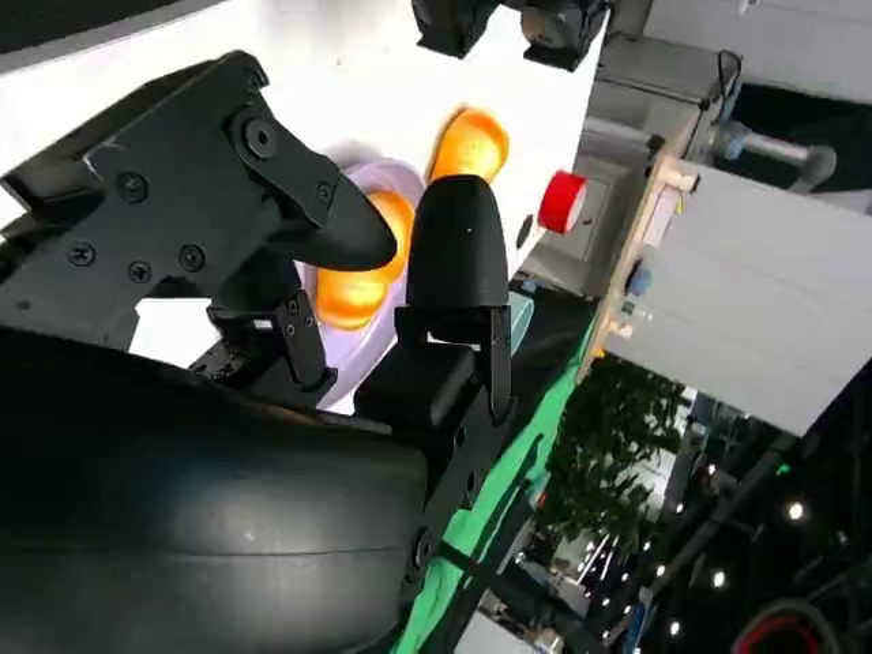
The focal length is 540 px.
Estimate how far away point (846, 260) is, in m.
2.043
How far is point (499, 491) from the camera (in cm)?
104.5
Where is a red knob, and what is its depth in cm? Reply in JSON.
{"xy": [559, 203], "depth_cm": 83.1}
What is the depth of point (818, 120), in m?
2.397
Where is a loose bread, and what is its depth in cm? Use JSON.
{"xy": [470, 143], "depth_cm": 45.4}
